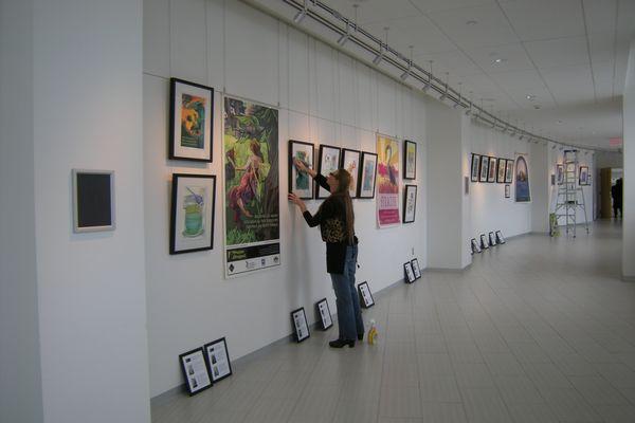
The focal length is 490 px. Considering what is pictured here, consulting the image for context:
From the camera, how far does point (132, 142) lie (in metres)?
3.02

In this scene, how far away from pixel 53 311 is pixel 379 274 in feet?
21.0

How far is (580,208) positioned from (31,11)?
27958 mm

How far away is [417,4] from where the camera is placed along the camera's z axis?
18.6 ft

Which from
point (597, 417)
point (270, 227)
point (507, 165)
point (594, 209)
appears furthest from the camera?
point (594, 209)

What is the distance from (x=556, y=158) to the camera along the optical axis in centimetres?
2177

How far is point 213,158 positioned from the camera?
4.61m

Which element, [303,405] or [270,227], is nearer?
[303,405]

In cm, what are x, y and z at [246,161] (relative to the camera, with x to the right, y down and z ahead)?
(-73, -52, 505)

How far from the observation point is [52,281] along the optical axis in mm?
2604

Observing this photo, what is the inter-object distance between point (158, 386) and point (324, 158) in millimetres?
3584

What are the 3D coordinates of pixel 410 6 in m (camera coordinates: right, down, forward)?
(1.08, -2.39, 5.73)

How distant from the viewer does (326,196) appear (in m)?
6.54

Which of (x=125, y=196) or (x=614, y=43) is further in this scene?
(x=614, y=43)

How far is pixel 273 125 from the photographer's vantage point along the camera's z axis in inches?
217

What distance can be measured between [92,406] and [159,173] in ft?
6.23

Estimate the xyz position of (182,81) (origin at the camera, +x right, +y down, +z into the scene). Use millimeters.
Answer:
(-1150, -1105, 4195)

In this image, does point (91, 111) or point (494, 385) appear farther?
point (494, 385)

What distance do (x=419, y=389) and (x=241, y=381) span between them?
64.7 inches

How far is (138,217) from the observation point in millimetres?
3070

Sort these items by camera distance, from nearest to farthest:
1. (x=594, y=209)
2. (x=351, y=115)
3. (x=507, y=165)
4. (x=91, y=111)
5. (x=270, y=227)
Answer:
1. (x=91, y=111)
2. (x=270, y=227)
3. (x=351, y=115)
4. (x=507, y=165)
5. (x=594, y=209)

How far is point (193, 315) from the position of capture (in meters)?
4.40

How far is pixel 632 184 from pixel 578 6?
471 cm
